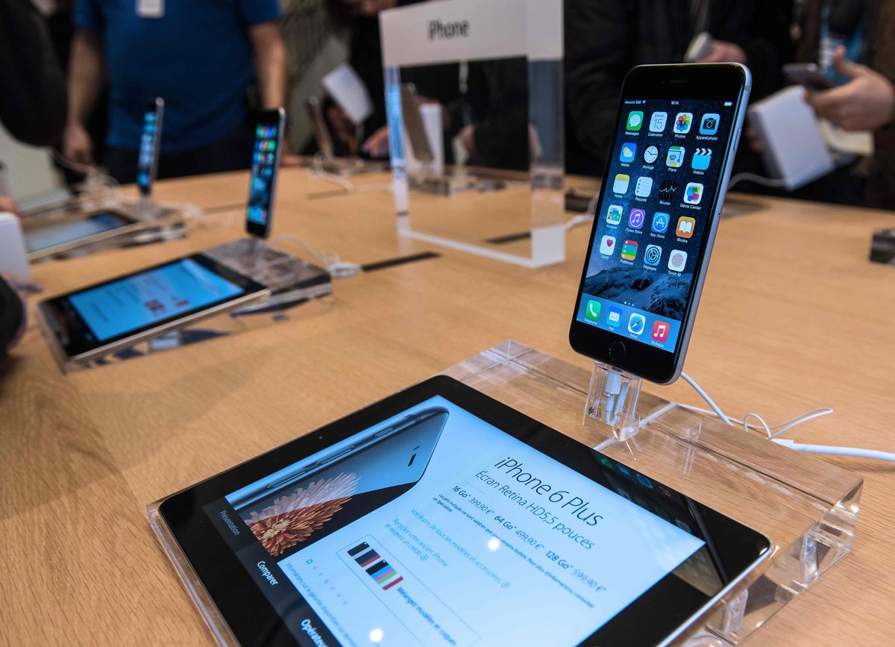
I want the one farther from the camera, the display iphone on stand near (658,216) or the white lightning cable near (323,258). Answer: the white lightning cable
which is deeper the surface at (852,418) or the surface at (548,530) Answer: the surface at (852,418)
In this picture, how far from the camera is the clear acrylic display block near (698,474)? Answer: 45.8cm
how far the ipad on table near (446,538) from the white lightning cable near (323,258) Answer: 56.4cm
What's the 3D distance the clear acrylic display block near (698,474) to the display iphone on stand near (658,216)? Answer: 13.9cm
How far off is the ipad on table near (446,538) from whoever took this picture? Answer: 43.2cm
Figure out whether the surface at (444,41) or the surface at (235,491) is nearer the camera. Answer: the surface at (235,491)
